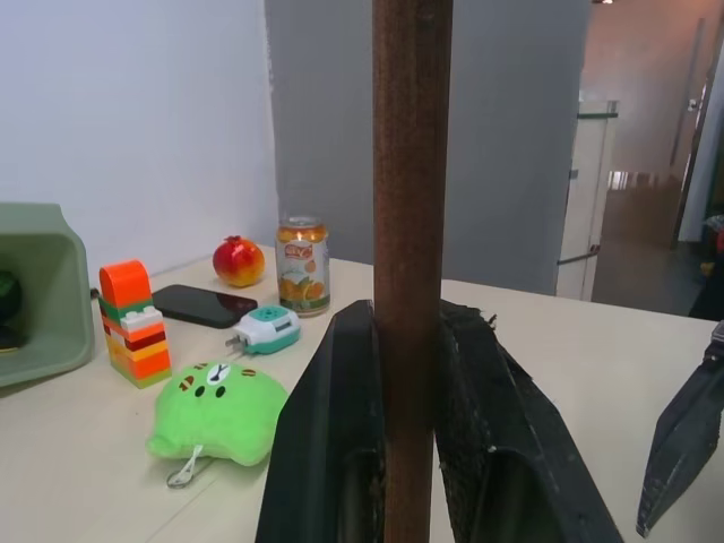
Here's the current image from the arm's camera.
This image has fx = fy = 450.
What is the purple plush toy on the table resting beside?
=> The plush toy is green, not purple.
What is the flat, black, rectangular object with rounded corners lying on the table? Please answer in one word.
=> Phone
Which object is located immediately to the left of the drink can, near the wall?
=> A round red fruit is immediately to the left of the drink can.
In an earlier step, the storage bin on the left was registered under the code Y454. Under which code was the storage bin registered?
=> Code Y454
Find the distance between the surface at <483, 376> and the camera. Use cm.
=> 6.9 cm
